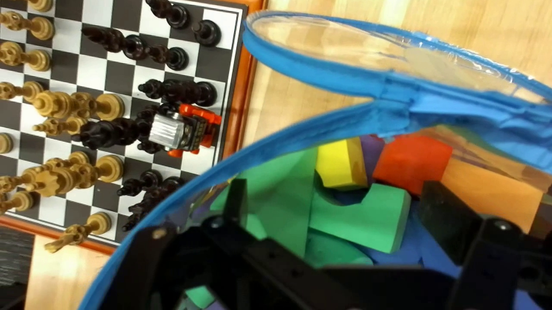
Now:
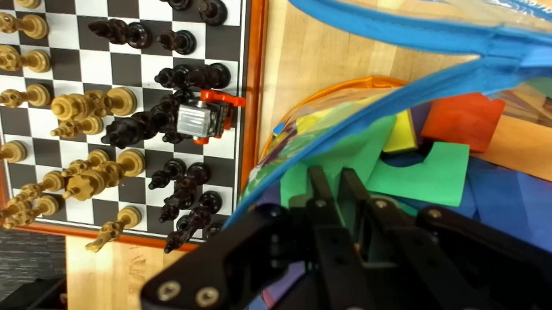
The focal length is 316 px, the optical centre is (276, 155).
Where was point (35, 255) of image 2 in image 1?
[19, 257]
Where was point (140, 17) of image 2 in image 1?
[140, 31]
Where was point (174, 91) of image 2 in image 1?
[161, 103]
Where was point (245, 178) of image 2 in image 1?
hidden
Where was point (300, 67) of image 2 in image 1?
[286, 95]
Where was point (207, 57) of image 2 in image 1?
[196, 75]
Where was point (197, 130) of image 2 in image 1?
[168, 140]
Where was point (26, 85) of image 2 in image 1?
[24, 82]
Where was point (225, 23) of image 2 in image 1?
[218, 45]
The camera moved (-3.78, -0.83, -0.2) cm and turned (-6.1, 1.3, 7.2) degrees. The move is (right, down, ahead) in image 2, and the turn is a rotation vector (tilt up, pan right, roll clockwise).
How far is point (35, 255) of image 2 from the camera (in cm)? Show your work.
Match in image 1: (19, 257)
Lens distortion: small
Without the rotation = (19, 257) rotated by (6.1, -1.3, -7.2) degrees = (28, 253)
Parallax in x = 28 − 35 = -7 px, too small to triangulate
Estimated depth ≈ 173.4 cm
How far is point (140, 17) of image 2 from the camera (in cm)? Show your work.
Match in image 1: (140, 31)
Lens distortion: small
Without the rotation = (140, 31) rotated by (6.1, -1.3, -7.2) degrees = (107, 9)
Parallax in x = 107 − 140 = -33 px
Pixels from centre = 107 − 276 = -169 px
Depth = (focal length × move right − pixels from centre × move ahead) / parallax = (316 × (-3.78) − (-169) × (-0.2)) / (-33) = (-1194.48 − 33.8) / (-33) = -1228.28 / (-33) = 37.2 cm
